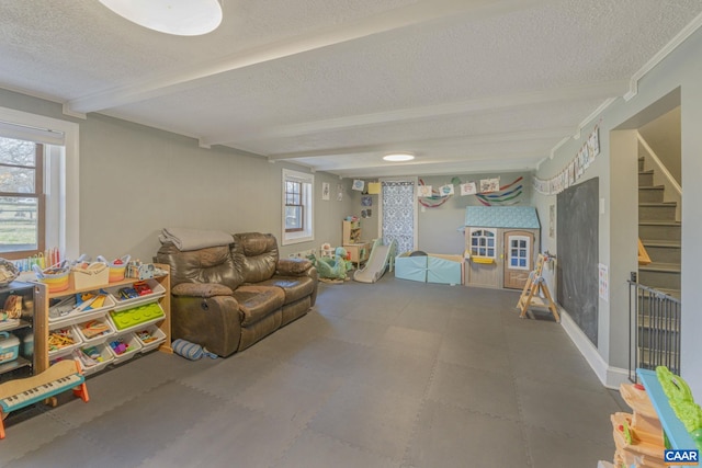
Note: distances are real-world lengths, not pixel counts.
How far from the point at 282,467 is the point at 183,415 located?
0.88 metres

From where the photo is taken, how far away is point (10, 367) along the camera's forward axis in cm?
206

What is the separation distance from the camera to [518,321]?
3836 mm

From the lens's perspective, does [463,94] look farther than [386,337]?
No

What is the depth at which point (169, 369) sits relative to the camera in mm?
2588

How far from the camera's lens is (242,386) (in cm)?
234

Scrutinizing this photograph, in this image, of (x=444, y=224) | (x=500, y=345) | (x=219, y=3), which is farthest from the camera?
(x=444, y=224)

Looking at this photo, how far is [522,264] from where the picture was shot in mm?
5469

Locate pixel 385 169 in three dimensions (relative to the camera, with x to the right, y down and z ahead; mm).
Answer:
(740, -1385, 6168)

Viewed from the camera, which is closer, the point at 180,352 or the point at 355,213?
the point at 180,352

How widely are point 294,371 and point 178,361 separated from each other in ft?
3.81

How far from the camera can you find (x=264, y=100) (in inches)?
98.3

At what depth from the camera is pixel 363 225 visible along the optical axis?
25.9 ft

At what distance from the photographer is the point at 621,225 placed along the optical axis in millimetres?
2334

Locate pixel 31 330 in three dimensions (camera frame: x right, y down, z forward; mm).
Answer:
(-2397, 724, 2160)

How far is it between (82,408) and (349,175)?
20.1 ft

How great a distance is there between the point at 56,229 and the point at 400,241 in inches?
247

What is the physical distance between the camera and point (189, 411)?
2035 mm

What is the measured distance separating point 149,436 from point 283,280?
7.86 ft

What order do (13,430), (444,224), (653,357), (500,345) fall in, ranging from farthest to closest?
(444,224), (500,345), (653,357), (13,430)

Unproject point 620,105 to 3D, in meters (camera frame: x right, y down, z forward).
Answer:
(2.09, -0.99, 2.23)

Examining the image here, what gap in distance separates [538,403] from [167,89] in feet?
11.8
